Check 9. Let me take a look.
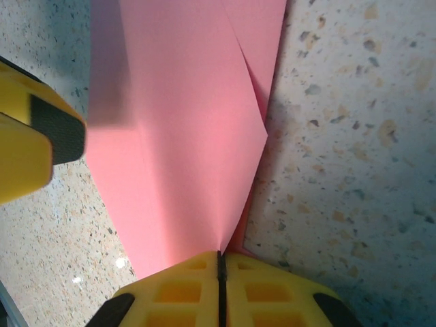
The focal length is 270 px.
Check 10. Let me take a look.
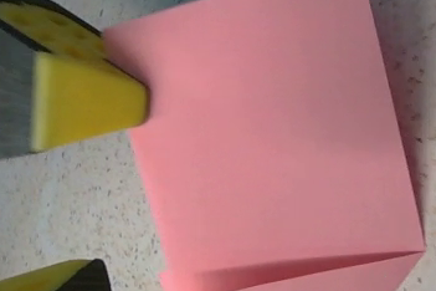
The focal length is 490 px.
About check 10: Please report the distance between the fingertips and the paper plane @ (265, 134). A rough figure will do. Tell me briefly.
82 millimetres from the fingertips.
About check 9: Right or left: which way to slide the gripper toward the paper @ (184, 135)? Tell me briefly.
Left, as far as I can tell.
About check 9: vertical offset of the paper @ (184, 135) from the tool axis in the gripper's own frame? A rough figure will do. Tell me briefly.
Should be 40 millimetres up.
